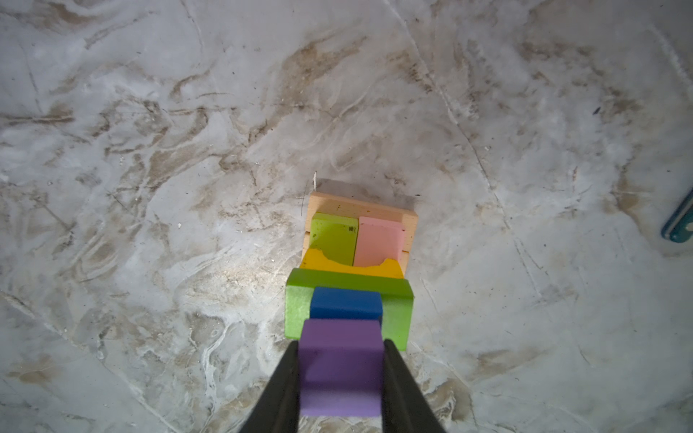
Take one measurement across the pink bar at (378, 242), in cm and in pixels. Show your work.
Real size ≈ 2.9 cm
Edge pixels: (356, 240), (403, 246)
Apparent size = sqrt((403 - 356)^2 + (246 - 240)^2) = 47 px
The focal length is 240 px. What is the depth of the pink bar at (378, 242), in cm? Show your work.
Depth = focal length * real size / apparent size = 240 * 2.9 / 47 = 14.8 cm
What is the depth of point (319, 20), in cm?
15.2
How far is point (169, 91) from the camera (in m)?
0.166
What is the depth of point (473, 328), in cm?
19.5
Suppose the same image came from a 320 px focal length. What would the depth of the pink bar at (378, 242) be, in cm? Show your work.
Depth = focal length * real size / apparent size = 320 * 2.9 / 47 = 19.7 cm
